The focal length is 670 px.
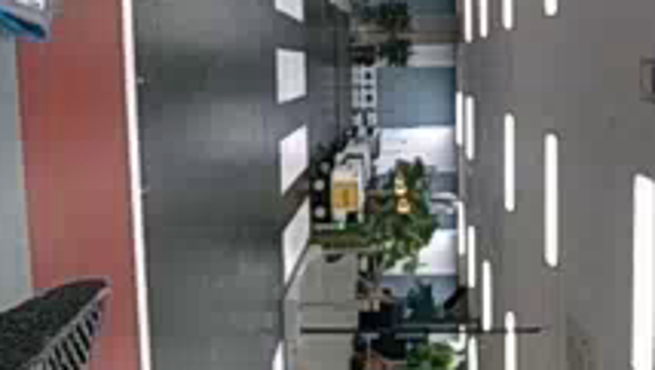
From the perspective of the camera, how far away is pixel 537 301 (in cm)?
719.1

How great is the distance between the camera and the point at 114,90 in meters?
2.856

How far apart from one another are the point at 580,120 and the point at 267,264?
297.8cm

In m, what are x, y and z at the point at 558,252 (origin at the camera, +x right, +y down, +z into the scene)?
(2.179, 0.627, 6.207)

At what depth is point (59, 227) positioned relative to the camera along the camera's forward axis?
2422mm

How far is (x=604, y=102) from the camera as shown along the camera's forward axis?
15.156ft

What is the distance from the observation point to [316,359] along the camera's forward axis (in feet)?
28.400

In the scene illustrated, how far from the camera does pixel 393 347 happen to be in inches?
554.43

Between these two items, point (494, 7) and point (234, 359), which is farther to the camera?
point (494, 7)

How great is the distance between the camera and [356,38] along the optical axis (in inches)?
536.07

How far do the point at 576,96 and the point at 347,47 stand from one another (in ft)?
28.677

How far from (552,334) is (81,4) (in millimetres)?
5484

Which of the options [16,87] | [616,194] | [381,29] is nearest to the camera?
[16,87]

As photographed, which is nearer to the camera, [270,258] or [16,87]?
[16,87]

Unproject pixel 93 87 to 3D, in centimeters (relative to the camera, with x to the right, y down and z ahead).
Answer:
(-91.7, -39.1, 264.2)

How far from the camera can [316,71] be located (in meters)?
9.610

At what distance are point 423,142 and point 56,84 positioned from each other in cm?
1189.5

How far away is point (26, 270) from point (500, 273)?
8.151 m

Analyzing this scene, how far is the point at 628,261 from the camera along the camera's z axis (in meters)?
4.316

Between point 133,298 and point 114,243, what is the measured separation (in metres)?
0.317

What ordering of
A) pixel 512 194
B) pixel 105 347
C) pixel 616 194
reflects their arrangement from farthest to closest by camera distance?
pixel 512 194 > pixel 616 194 > pixel 105 347

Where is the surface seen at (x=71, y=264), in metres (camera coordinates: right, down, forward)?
(-0.924, 0.281, 2.514)

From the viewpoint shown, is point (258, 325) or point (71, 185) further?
point (258, 325)
